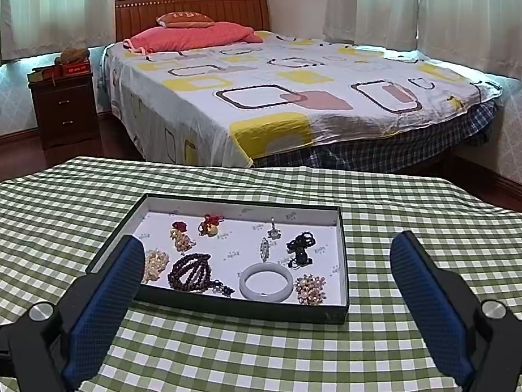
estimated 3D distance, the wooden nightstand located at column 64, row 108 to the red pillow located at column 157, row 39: 80.5 centimetres.
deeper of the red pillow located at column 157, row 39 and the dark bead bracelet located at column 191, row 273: The red pillow.
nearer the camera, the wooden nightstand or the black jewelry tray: The black jewelry tray.
